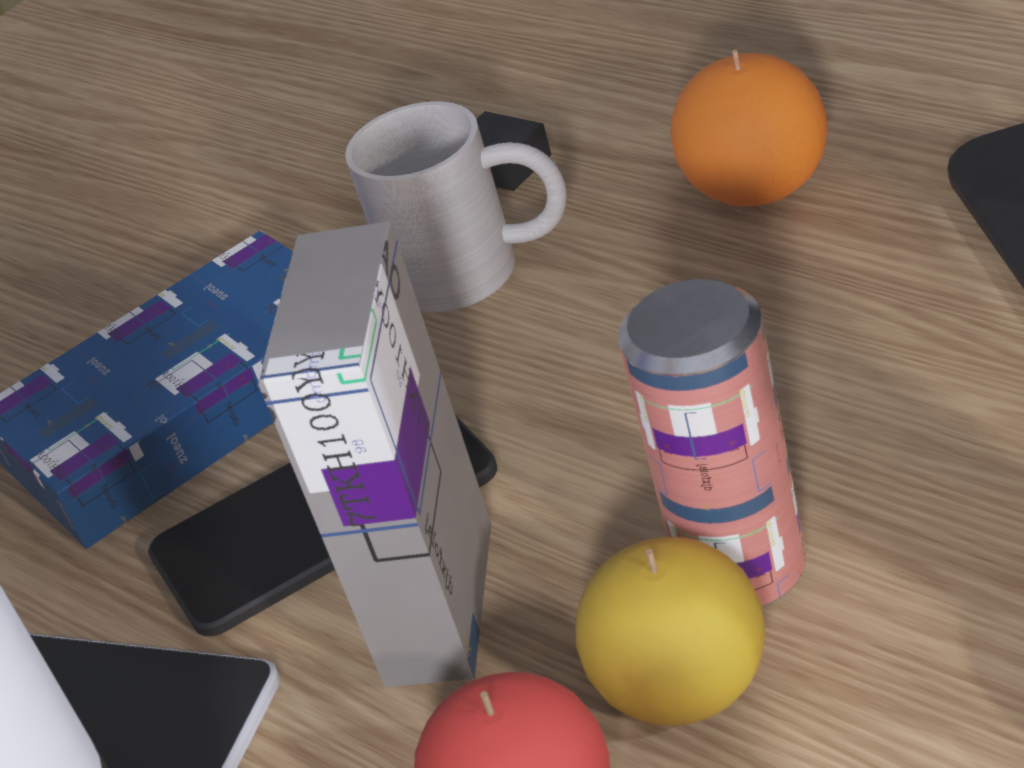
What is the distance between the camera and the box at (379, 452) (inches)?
26.4 inches

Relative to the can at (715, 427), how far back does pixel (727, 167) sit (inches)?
9.2 inches

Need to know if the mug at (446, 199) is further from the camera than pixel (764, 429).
yes

